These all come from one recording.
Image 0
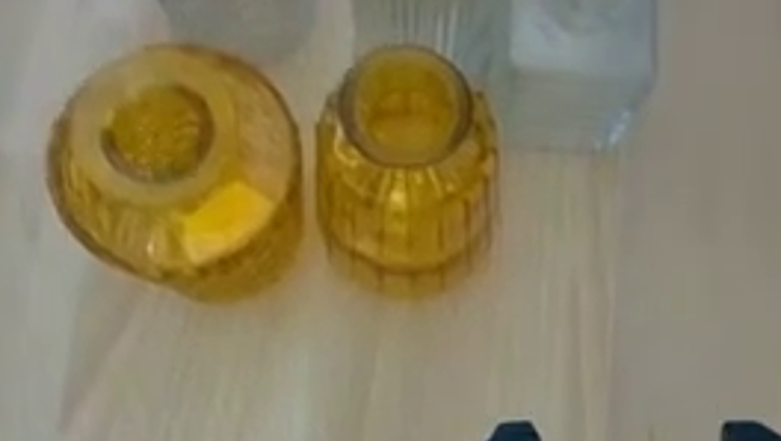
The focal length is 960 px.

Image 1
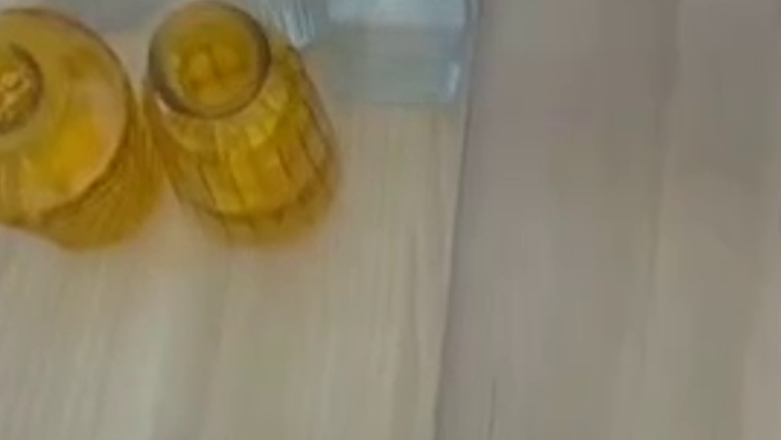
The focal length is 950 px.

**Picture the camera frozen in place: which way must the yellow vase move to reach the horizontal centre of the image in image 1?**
Right

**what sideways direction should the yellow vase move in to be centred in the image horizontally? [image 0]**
Right

